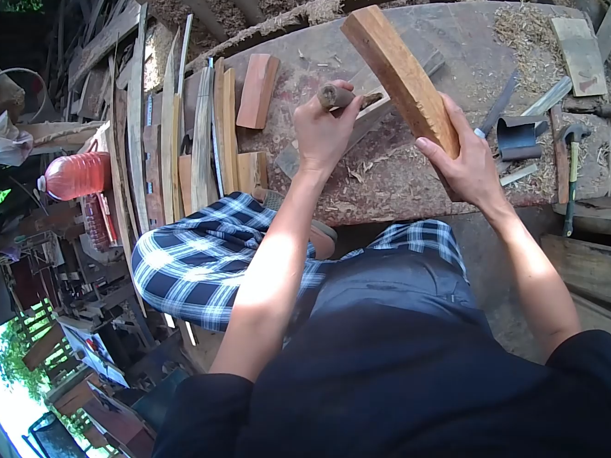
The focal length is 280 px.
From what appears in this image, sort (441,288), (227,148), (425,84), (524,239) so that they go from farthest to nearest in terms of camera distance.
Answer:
(227,148)
(441,288)
(425,84)
(524,239)

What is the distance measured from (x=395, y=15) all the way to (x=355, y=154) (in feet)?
1.098

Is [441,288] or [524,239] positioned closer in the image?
[524,239]

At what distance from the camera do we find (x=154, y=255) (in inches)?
12.87

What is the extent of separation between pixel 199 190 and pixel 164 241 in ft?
1.256

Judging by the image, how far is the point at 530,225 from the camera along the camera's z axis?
0.981 meters

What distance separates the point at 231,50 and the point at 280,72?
0.255 metres

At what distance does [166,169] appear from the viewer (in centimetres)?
75.8

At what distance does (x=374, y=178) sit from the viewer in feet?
1.945

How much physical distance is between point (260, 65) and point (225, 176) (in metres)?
0.286

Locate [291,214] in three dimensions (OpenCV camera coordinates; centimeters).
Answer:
(-1.7, -1.7, 34.4)

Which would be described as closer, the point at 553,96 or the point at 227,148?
the point at 553,96

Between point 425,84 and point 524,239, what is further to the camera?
point 425,84

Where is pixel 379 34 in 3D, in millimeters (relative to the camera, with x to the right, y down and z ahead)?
(81, -233, 271)

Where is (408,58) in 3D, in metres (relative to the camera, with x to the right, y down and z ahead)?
(0.120, -0.211, 0.284)

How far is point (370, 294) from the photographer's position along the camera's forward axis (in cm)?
32.6

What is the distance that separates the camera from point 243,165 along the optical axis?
0.658 meters

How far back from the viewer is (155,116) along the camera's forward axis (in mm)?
759

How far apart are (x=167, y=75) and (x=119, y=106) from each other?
0.311m

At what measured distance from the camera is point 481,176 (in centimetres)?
28.0

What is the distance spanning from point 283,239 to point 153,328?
6.678ft

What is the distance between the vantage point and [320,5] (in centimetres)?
54.8

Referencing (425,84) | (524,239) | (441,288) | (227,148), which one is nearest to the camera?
(524,239)
